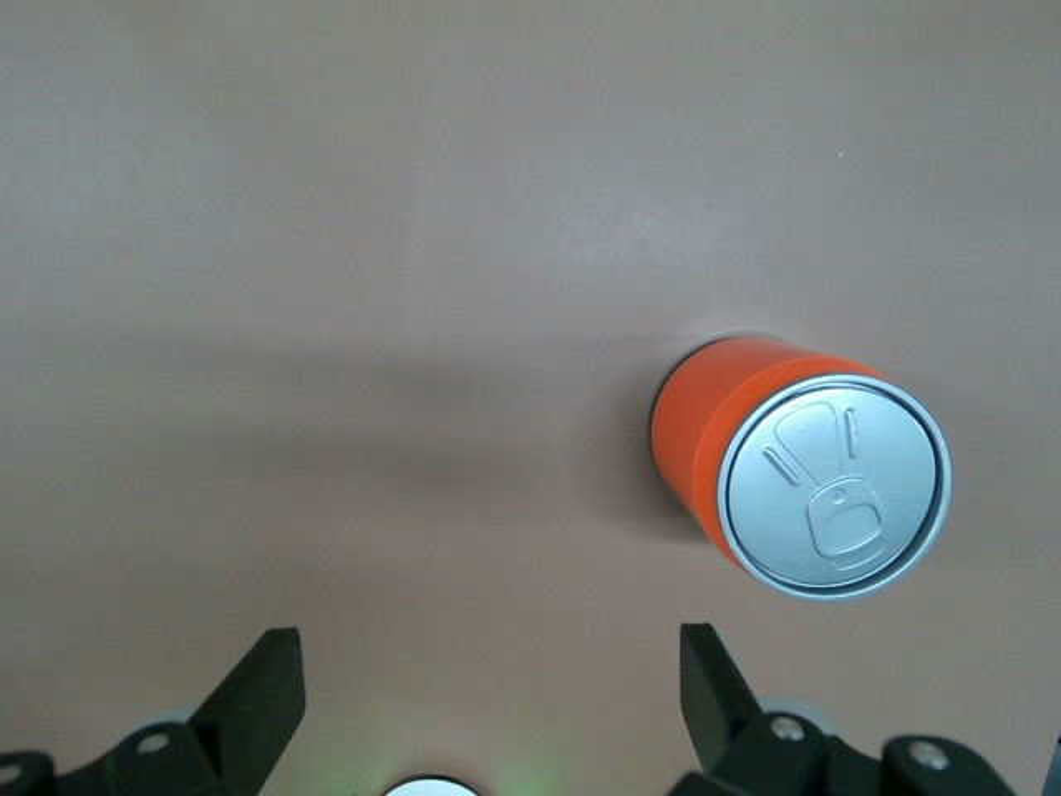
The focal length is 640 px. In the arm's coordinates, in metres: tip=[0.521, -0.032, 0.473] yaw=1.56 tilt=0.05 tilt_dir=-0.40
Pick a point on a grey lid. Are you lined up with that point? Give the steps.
Grey lid: pixel (833, 488)
Going straight down, the gripper lands at: (528, 383)
Offset right in the image ≈ 0.219 m
Offset up in the image ≈ -0.053 m
Image right, in the arm's axes = (cos(yaw), sin(yaw)) = (cos(1.56), sin(1.56)) = (0.011, 1.000)
Image up, in the arm's axes = (-sin(yaw), cos(yaw)) = (-1.000, 0.011)
Move = offset right × image right + offset up × image up = 0.219 × (0.011, 1.000) + (-0.053) × (-1.000, 0.011) = (0.055, 0.218) m
New position = tip + move = (0.521, -0.032) + (0.055, 0.218) = (0.576, 0.186) m
Distance to move = √(0.055² + 0.218²) = 0.225 m
Lined up (within 0.02 m)? 0.225 ≥ 0.02, so no
